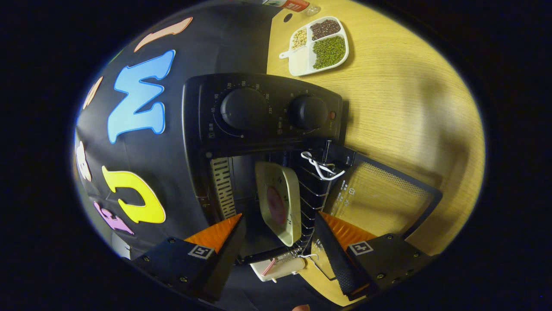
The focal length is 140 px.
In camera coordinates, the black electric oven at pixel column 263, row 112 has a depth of 3.9 inches.
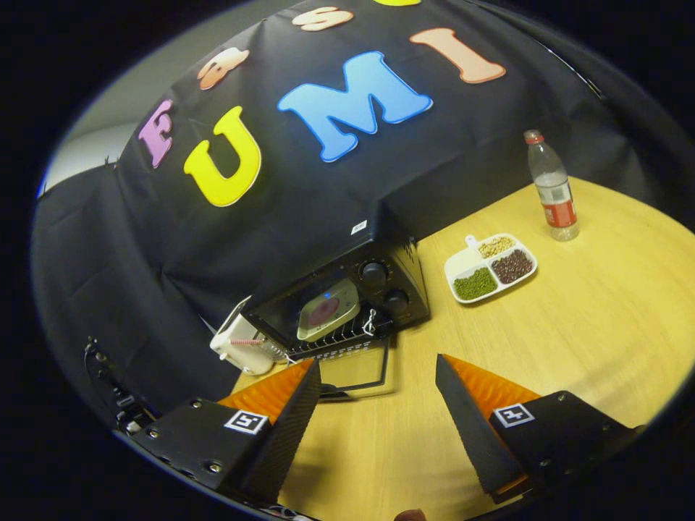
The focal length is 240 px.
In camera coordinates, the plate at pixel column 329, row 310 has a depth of 17.0 inches.
